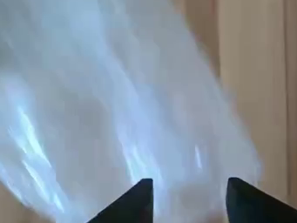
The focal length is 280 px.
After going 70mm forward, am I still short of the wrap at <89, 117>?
Yes

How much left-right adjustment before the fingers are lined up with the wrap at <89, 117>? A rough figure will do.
Left: 3in

